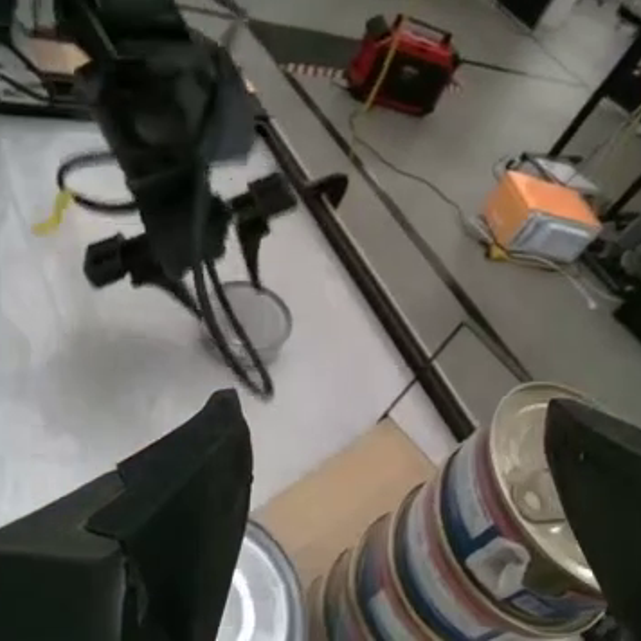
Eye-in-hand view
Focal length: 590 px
In the image, to point at the silver lid seen at (x=265, y=605), up or down for the end effector? Return JSON. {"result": "down"}
How far should you strafe to line up with the silver lid seen at (x=265, y=605)? I need it in cm. Return JSON. Positive means left. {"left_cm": 4.6}
How far in the gripper's pointing direction does the silver lid seen at (x=265, y=605) lie beyond the fingertips? I need it in cm. Return JSON. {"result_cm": 8.0}
